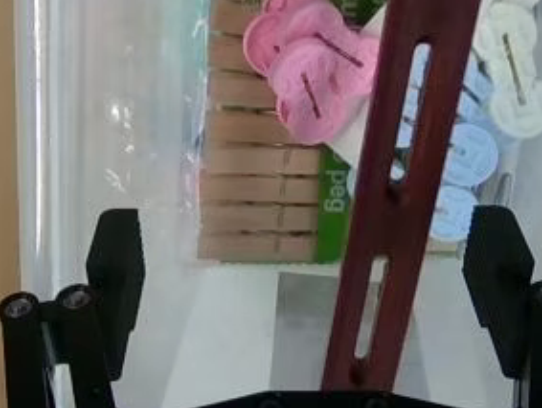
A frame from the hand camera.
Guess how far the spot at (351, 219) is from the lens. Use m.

0.179 meters

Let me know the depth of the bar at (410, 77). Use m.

0.165 meters

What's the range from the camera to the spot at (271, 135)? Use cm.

32.6 centimeters

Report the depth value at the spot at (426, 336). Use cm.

38.0 centimeters

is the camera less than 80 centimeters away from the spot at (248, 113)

Yes

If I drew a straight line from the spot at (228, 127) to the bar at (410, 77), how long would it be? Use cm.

16.7 centimeters

